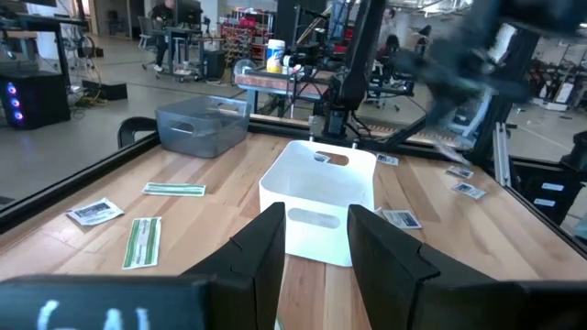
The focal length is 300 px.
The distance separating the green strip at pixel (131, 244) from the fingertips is 31 cm.
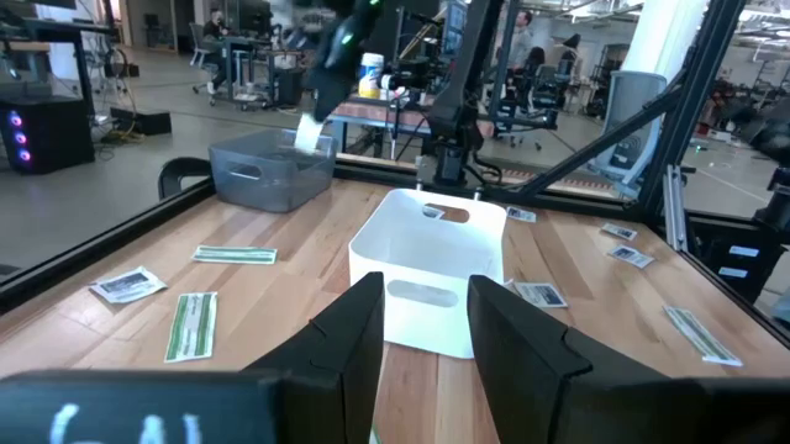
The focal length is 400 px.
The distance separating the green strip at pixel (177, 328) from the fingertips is 31 cm.
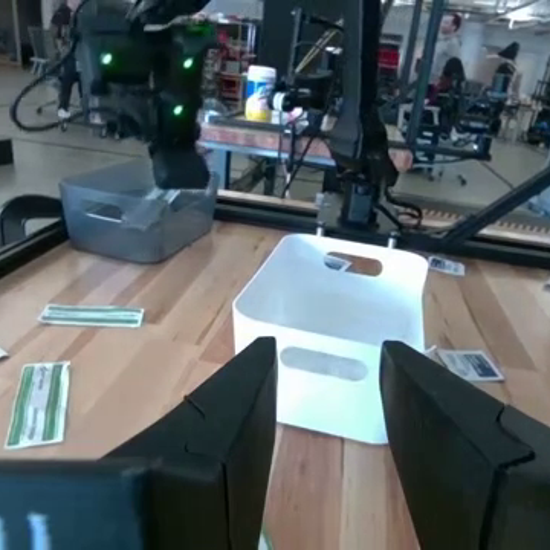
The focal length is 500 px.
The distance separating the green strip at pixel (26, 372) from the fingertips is 35 cm.
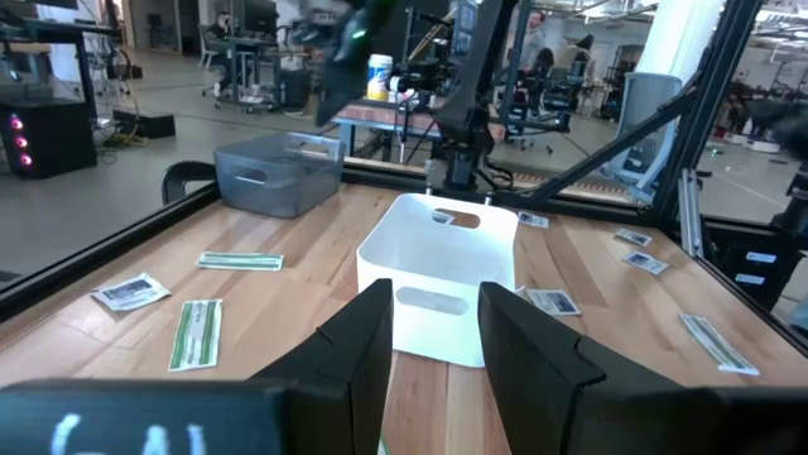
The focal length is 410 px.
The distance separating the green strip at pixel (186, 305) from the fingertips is 35 cm.
